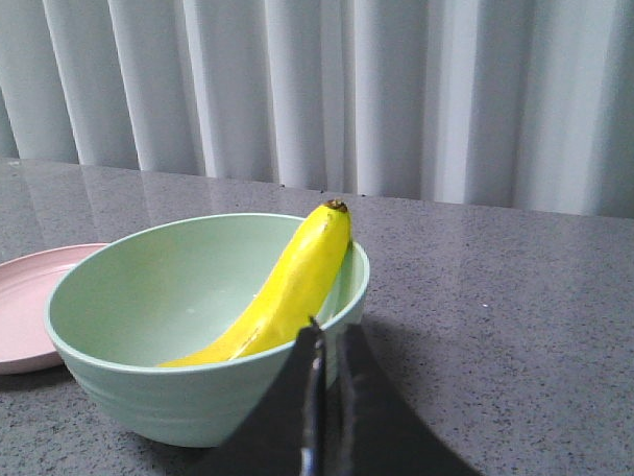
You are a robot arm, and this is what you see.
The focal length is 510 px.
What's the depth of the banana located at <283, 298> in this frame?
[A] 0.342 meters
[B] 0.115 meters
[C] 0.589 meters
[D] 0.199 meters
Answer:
A
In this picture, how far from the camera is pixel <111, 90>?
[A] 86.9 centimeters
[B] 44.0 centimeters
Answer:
A
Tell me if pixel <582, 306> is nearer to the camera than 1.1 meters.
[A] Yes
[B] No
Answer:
A
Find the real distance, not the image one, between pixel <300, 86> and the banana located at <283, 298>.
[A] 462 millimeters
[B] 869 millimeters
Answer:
A
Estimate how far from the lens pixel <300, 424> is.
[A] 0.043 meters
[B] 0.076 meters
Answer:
B
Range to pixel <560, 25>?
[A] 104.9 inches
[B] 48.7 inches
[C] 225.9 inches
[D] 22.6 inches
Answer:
D
